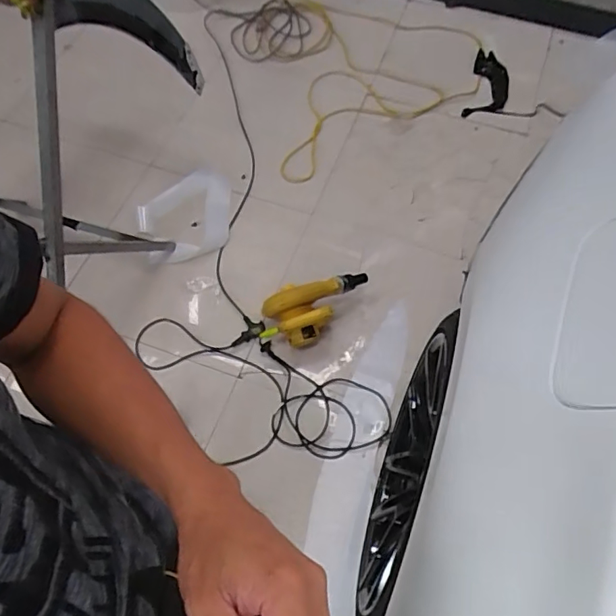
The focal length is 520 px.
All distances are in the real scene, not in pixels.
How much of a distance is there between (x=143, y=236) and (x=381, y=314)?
2.570ft

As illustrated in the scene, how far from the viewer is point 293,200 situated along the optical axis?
1771mm

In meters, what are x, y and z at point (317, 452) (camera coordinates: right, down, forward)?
(0.026, 0.390, 1.413)

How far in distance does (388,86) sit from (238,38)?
66.4cm

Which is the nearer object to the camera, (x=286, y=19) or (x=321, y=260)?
(x=321, y=260)

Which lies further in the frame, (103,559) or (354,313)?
(354,313)

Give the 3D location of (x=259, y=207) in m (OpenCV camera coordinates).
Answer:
(-0.166, -0.344, 1.790)

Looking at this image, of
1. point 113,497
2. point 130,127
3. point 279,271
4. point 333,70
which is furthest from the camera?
point 333,70

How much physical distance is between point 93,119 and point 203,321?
91.1cm

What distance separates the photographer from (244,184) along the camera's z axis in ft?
5.973

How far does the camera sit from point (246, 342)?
153.3 cm

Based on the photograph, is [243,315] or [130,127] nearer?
[243,315]

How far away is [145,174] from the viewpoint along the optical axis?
1896 millimetres

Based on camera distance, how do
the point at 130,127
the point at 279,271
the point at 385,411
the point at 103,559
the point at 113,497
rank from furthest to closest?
the point at 130,127, the point at 279,271, the point at 385,411, the point at 113,497, the point at 103,559

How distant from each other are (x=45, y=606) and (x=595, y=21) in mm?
2873

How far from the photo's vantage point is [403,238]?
1.867 meters

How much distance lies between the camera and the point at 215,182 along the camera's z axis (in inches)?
71.93

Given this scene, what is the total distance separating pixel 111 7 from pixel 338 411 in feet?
4.124

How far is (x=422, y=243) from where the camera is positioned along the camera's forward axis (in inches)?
72.28

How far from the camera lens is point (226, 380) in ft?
4.888

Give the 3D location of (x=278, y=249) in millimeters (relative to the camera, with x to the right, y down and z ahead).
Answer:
(-95, -189, 1687)

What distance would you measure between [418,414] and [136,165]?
4.394 ft

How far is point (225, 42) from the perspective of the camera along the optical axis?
2138 millimetres
